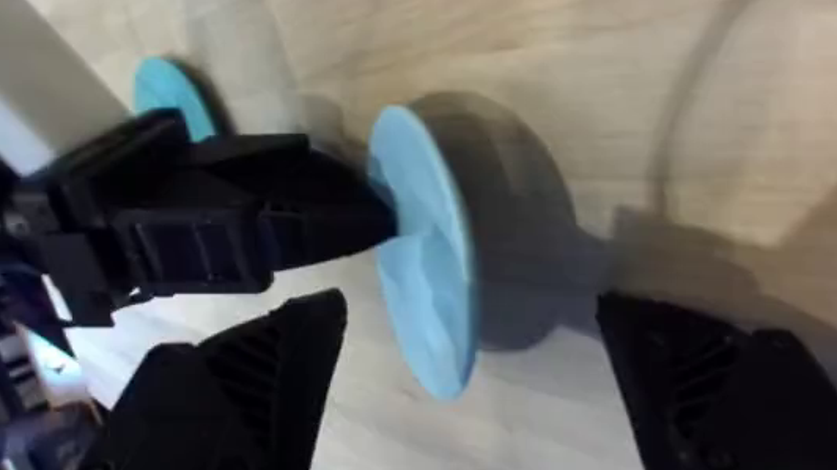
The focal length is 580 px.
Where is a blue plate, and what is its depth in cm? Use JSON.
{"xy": [425, 258], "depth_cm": 23.3}
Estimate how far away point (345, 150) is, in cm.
27.6
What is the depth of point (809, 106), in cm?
14.5
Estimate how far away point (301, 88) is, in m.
0.282
